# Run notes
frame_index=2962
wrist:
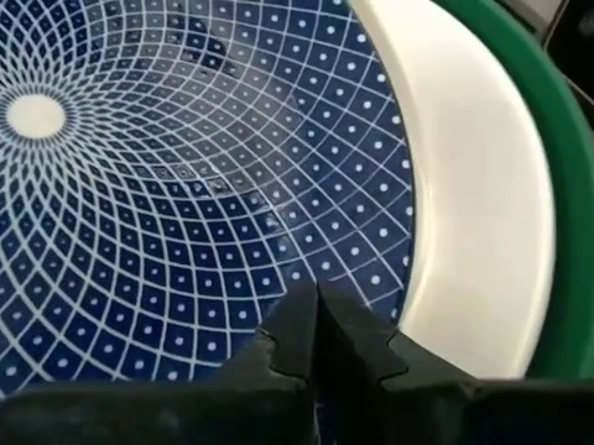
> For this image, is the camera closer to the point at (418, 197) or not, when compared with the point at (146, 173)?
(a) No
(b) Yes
(b) Yes
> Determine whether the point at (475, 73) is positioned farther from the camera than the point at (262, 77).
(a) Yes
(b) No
(b) No
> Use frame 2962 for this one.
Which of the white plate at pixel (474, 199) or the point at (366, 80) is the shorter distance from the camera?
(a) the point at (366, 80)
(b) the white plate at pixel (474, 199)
(b) the white plate at pixel (474, 199)
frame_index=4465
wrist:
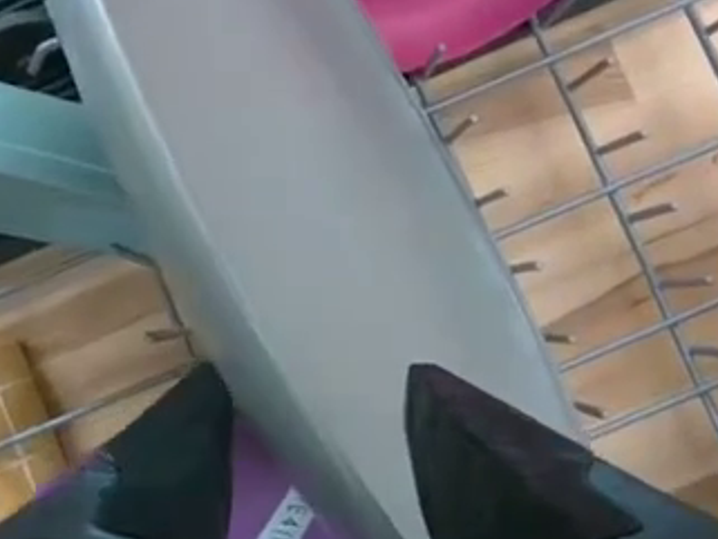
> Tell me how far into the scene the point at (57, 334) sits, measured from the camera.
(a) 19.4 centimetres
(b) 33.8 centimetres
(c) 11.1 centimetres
(b) 33.8 centimetres
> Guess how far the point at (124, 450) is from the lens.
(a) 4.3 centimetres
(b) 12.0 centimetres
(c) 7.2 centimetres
(c) 7.2 centimetres
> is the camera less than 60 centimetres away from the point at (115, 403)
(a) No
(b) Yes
(b) Yes
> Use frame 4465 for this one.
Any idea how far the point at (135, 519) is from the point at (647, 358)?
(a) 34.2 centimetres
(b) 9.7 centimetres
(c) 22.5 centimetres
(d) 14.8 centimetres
(a) 34.2 centimetres
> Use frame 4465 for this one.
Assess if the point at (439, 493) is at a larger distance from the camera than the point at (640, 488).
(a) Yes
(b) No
(a) Yes
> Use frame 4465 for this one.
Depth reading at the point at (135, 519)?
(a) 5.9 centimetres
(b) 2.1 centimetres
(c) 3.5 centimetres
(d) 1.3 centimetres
(a) 5.9 centimetres
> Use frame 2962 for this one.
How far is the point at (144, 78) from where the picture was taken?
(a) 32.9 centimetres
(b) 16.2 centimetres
(b) 16.2 centimetres
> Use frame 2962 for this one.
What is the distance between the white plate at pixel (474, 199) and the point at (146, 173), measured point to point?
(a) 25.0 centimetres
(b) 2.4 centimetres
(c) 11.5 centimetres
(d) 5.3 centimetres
(c) 11.5 centimetres
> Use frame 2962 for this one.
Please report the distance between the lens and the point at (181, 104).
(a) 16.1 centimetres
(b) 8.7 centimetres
(a) 16.1 centimetres
